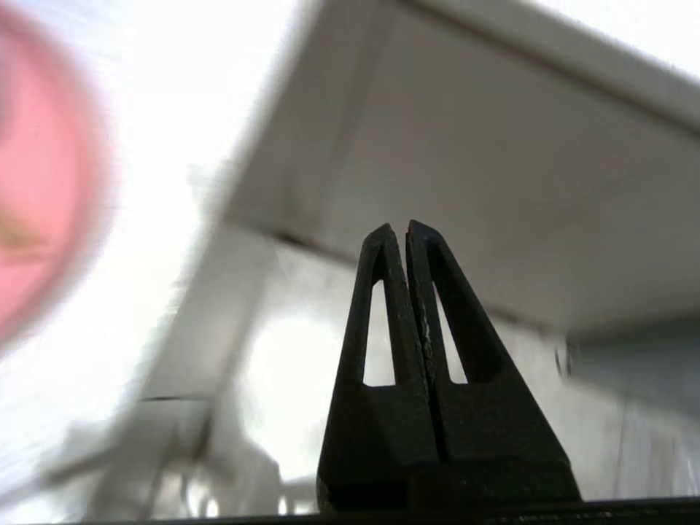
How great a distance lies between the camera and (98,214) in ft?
0.737

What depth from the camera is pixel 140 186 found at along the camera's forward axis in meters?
0.231

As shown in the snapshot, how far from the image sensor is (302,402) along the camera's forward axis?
41.69 inches

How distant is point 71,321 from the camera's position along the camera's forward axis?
21.4 cm

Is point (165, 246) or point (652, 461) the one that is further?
point (652, 461)

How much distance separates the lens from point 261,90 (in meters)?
0.258

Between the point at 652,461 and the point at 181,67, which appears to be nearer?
the point at 181,67

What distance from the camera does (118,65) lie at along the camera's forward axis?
0.246 meters

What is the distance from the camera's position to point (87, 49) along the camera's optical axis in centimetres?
24.5

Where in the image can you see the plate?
(46,165)

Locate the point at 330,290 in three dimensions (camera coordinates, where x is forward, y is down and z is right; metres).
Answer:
(1.149, 0.068, -0.048)

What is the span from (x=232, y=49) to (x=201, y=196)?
0.287 feet

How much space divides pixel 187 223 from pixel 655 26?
0.355 m

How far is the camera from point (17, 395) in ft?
0.666

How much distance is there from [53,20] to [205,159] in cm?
10.5

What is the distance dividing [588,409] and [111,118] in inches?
48.89

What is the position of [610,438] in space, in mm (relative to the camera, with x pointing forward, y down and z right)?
(1142, 437, 645)
